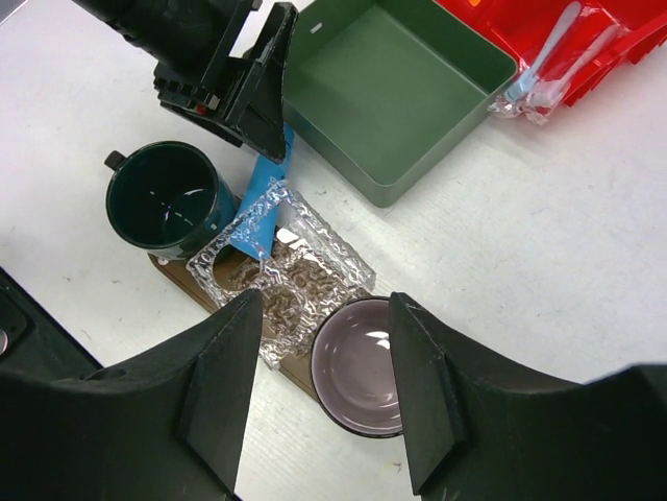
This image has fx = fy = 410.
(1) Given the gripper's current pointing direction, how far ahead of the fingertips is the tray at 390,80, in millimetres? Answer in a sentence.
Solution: The tray at 390,80 is 352 millimeters ahead.
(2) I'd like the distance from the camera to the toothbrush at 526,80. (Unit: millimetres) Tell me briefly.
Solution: Close to 376 millimeters.
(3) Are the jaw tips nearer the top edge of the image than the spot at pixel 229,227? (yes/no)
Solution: No.
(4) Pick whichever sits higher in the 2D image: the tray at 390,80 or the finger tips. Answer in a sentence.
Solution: The tray at 390,80 is higher in the 2D image.
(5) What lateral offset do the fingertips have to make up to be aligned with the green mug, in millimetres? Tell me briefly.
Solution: Just about 153 millimeters to the left.
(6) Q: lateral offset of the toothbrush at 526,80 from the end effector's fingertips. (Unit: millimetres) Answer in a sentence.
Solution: I'd say 184 millimeters to the right.
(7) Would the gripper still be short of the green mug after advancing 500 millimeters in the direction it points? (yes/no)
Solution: No
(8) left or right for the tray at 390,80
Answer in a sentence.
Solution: Pretty sure it's right.
